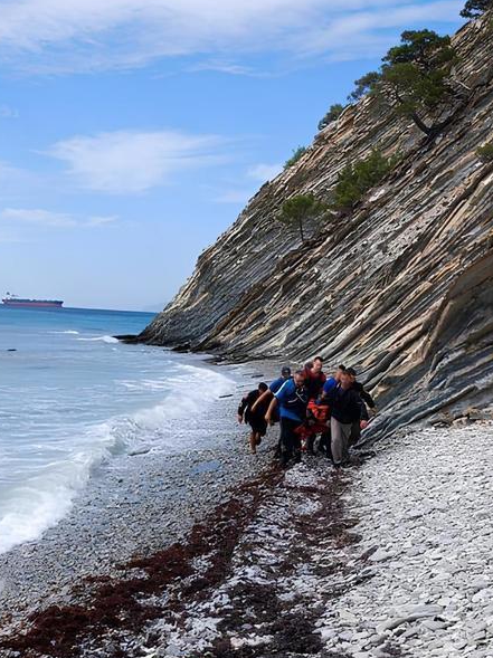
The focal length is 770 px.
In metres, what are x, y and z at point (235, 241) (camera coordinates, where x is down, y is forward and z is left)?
(-8.03, 72.16, 1.10)

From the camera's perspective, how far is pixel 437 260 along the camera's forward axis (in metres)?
30.7

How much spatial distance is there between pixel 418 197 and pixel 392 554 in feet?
116

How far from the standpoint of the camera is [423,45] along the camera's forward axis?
5320cm

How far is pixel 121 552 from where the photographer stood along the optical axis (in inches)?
517

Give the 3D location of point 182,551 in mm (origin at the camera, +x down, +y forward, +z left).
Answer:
(3760, 12661, 1075)

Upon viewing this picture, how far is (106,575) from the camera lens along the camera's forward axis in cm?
1188

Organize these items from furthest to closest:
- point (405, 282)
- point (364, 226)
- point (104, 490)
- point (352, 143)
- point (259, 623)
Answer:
point (352, 143), point (364, 226), point (405, 282), point (104, 490), point (259, 623)

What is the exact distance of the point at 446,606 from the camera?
332 inches

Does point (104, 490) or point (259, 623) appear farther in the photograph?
point (104, 490)

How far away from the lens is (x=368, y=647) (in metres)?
8.04

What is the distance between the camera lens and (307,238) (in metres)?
62.0

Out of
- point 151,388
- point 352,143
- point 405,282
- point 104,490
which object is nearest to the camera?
point 104,490

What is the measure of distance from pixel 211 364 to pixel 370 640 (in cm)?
4409

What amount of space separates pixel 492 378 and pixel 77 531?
10427 millimetres

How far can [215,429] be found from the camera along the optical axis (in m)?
25.0

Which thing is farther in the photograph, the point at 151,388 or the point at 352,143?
the point at 352,143

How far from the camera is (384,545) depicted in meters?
11.3

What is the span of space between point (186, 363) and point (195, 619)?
144 feet

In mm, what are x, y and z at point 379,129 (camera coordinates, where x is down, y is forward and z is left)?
(-15075, 60087, -10022)

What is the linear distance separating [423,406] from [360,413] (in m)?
2.15

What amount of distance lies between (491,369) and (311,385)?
14.4 ft

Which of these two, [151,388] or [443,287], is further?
[151,388]
